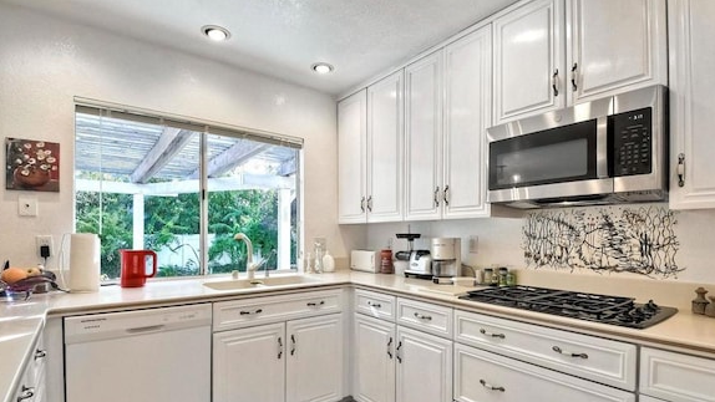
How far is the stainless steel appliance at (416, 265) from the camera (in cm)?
271.9
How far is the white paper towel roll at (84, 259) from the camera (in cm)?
207.0
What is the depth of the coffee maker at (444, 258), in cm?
251.4
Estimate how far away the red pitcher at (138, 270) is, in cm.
231.2
